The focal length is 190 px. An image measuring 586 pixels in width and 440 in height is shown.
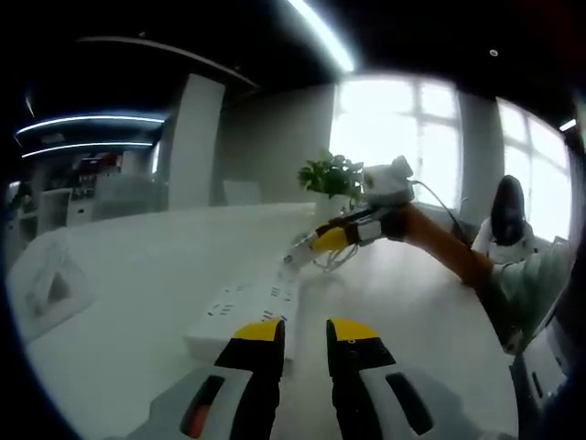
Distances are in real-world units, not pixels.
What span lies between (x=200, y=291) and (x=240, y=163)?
3115mm

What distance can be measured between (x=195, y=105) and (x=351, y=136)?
227.2 cm

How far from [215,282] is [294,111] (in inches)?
110.82

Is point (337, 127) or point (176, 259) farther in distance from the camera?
point (337, 127)

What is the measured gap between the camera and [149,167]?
2906 millimetres

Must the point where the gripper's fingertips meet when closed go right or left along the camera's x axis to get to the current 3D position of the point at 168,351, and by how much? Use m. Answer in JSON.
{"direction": "left", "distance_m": 0.112}

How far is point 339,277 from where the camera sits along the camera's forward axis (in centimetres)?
31.9

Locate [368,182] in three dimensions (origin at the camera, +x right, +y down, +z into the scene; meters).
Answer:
(0.119, -0.082, 0.320)

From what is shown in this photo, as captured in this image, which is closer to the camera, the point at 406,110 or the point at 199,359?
the point at 199,359

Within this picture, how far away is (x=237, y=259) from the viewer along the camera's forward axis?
0.337 m

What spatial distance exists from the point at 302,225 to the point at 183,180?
96.28 inches

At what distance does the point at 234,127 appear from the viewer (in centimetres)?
293.2

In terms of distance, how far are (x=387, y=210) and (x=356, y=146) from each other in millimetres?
2219

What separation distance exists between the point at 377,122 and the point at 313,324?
8.214ft

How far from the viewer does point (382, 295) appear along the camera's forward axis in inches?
10.41

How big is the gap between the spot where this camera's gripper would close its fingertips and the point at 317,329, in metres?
0.087

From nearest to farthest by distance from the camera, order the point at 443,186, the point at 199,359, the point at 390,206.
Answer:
the point at 199,359, the point at 390,206, the point at 443,186

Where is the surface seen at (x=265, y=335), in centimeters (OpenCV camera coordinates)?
(-1.7, 5.3, 8.5)

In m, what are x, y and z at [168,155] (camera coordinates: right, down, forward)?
(-1.863, -1.046, 2.132)

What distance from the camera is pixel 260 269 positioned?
0.315m

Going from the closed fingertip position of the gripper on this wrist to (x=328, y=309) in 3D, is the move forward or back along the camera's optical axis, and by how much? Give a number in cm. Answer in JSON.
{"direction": "forward", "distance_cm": 10.2}

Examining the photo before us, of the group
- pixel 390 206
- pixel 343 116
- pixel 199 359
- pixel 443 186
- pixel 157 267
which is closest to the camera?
pixel 199 359

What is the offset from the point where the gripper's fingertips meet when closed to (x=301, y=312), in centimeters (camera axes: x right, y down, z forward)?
(0.4, 4.7, 9.2)

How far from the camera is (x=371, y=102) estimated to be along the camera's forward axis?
1.988 meters

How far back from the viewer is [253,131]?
9.129 feet

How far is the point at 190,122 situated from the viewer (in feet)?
7.122

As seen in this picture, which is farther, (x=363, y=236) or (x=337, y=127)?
(x=337, y=127)
